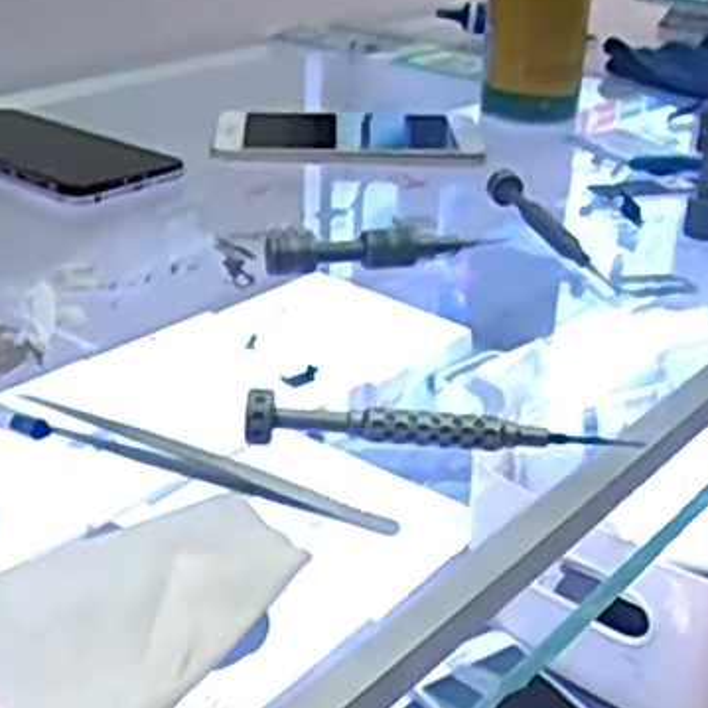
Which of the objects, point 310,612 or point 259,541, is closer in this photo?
point 259,541

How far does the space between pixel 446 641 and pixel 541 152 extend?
48.8 cm

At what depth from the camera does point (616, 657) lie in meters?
0.648

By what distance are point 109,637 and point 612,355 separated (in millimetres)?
515

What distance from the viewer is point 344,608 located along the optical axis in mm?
685

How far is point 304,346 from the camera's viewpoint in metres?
1.019

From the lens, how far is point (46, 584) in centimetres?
31.3

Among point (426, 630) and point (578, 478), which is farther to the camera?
point (578, 478)

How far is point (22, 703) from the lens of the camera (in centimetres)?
27.8

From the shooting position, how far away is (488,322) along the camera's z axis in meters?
1.006

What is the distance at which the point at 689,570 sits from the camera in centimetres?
60.7

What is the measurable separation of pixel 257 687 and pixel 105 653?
32.8cm

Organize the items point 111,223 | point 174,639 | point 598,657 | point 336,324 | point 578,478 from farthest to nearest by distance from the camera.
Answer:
1. point 336,324
2. point 598,657
3. point 111,223
4. point 578,478
5. point 174,639

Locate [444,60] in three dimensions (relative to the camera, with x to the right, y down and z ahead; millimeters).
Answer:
(72, -232, 918)

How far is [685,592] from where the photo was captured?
23.73 inches

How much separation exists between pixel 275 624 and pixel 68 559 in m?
0.350

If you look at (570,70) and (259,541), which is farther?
(570,70)

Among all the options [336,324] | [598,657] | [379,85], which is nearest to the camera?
[598,657]

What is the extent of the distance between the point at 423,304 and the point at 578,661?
431 millimetres

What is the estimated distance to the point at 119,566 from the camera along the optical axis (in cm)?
32.4

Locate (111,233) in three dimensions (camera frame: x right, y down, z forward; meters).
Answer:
(-0.116, -0.058, 0.567)

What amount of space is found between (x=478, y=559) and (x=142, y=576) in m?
0.099

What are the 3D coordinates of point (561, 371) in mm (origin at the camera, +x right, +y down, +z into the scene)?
(130, 11, 734)
